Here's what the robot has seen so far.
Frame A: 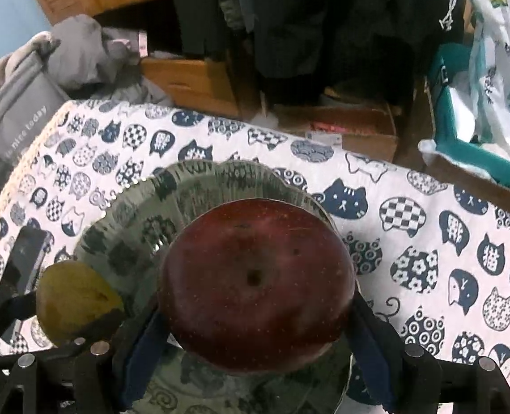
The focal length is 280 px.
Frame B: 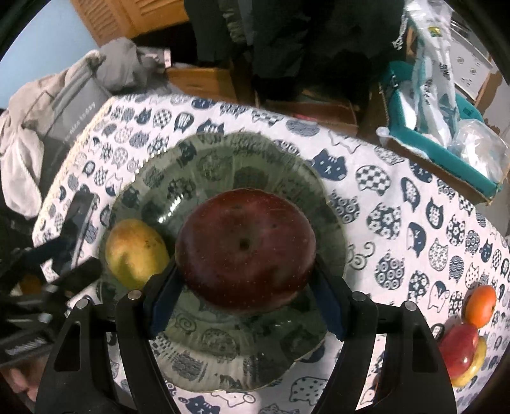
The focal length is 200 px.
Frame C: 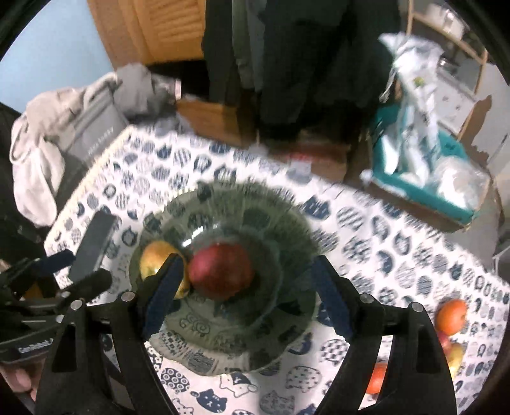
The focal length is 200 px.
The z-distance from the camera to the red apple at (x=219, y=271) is 19.4 centimetres.
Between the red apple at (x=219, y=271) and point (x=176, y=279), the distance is 9.7 centimetres.
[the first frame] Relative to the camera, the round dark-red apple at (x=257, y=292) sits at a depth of 7.9 centimetres.
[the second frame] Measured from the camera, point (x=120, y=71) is 43.8 centimetres away.
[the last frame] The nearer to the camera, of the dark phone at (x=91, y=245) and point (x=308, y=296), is point (x=308, y=296).
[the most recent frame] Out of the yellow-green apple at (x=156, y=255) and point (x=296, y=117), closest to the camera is the yellow-green apple at (x=156, y=255).
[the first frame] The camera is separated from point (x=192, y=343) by 8.2 centimetres.
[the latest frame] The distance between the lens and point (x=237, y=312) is 22.6 centimetres.
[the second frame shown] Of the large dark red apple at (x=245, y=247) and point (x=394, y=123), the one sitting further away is point (x=394, y=123).
